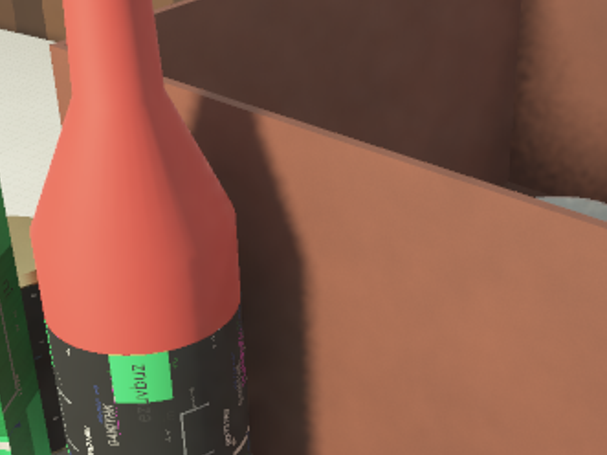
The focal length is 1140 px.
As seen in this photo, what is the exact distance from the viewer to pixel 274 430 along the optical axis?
1.681 ft

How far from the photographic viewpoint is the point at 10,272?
20.75 inches

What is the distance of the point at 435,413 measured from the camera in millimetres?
438

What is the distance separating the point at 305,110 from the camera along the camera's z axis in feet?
2.146

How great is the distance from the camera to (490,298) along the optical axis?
1.302 ft

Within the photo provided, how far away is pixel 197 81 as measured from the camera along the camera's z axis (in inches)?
22.86

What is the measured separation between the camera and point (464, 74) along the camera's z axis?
0.776m

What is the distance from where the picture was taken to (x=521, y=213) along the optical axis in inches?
14.71

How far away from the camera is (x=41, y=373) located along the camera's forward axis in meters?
0.579
